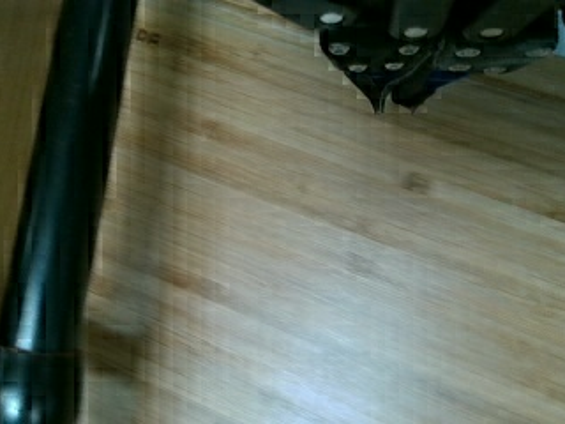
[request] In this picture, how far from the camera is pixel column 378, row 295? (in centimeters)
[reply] 19.9 cm
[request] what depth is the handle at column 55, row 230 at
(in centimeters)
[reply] 15.5 cm
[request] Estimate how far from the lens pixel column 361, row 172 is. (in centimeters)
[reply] 20.6 cm
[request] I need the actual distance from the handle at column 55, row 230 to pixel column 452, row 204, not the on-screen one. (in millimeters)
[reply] 134 mm
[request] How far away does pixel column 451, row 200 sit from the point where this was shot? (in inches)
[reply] 7.8 in
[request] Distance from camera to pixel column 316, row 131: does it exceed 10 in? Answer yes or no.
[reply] no
